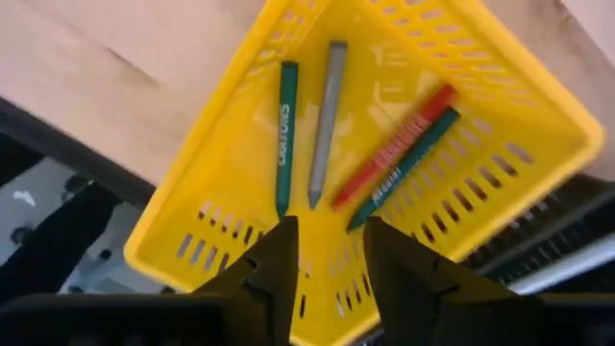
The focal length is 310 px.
Determine the displacement, expressed in the gripper frame, that brings the fingertips to the perforated yellow plastic bin seen at [524, 137]. Give it in centimeters. No need to be exact. Spell it out.
Eight centimetres to the right / three centimetres up / two centimetres forward.
Does the direction the gripper faces take it within 4.2 centimetres of the green crayon seen at [428, 140]? Reply YES or NO.
NO.
distance from camera to the red crayon seen at [415, 124], in centimeters? No need to be exact. Spell it out.
Fifteen centimetres.
What movement along the gripper's own three axes takes its tips to the grey crayon seen at [338, 48], in centimeters? No need to be exact. Spell it out.
Zero centimetres to the right / six centimetres up / five centimetres forward.
How should I move — left/right, up/down — so the gripper aims at the red crayon seen at [415, 124], in centimeters? No need to be exact. Spell it out.
Four centimetres to the right / three centimetres up.
From the fingertips, how far forward (along the gripper axis) is the green crayon seen at [428, 140], in centimeters? No need to be exact. Spell it out.
Six centimetres.
